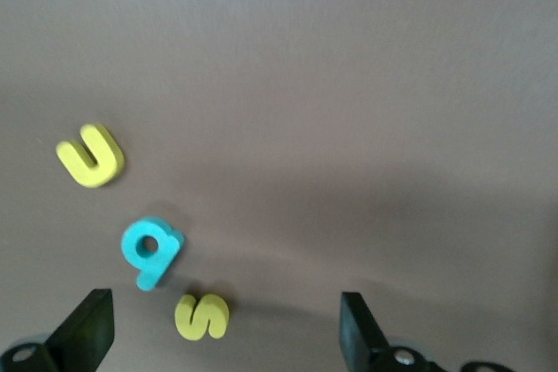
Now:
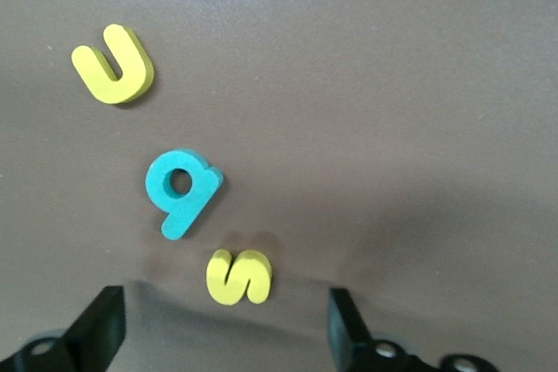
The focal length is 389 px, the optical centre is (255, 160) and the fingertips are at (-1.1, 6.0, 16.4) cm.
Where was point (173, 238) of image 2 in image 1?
[146, 289]
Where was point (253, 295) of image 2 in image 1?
[213, 332]
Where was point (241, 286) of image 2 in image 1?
[203, 325]
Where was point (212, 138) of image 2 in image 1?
[174, 207]
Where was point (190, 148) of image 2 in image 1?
[156, 216]
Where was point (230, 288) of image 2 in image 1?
[195, 327]
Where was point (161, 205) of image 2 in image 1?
[135, 264]
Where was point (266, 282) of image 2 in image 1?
[223, 321]
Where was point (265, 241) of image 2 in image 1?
[223, 286]
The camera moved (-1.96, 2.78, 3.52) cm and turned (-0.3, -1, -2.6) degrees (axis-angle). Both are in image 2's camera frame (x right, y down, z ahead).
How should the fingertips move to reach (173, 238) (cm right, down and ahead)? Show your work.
Match in image 1: (146, 289)
Lens distortion: small
With the camera's turn undone = (146, 289) rotated by (0.3, 1, 2.6) degrees = (148, 281)
Parallax in y = 281 - 238 = 43 px
Pixels from centre = 281 - 160 = 121 px
Depth = (focal length · move down - pixels from centre · move ahead) / parallax = (389 · 2.78 - 121 · 3.52) / 43 = (1081.42 - 425.92) / 43 = 655.5 / 43 = 15.2 cm
Right of the camera = (x - centre x) · depth / focal length = (173 - 255) · 15.2 / 389 = -3.2 cm
Down from the camera = (y - centre y) · depth / focal length = (238 - 160) · 15.2 / 389 = 3.0 cm
From the fingertips = (right, down, depth) - fingertips = (-3.2, 3.0, 15.2) - (-1.1, 6.0, 16.4) = (-2.1, -3.0, -1.2) cm
Between the fingers? no
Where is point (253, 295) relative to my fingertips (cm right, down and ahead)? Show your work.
Match in image 1: (213, 332)
Lens distortion: small
With the camera's turn undone = (213, 332) rotated by (0.3, 1, 2.6) degrees = (212, 327)
Parallax in x = 212 - 253 = -41 px
Pixels from centre = 212 - 255 = -43 px
Depth = (focal length · move right - pixels from centre · move ahead) / parallax = (389 · (-1.96) - (-43) · 3.52) / (-41) = (-762.44 - (-151.36)) / (-41) = -611.08 / (-41) = 14.9 cm
Right of the camera = (x - centre x) · depth / focal length = (253 - 255) · 14.9 / 389 = -0.1 cm
Down from the camera = (y - centre y) · depth / focal length = (295 - 160) · 14.9 / 389 = 5.2 cm
From the fingertips = (right, down, depth) - fingertips = (-0.1, 5.2, 14.9) - (-1.1, 6.0, 16.4) = (1.0, -0.8, -1.5) cm
Between the fingers? yes
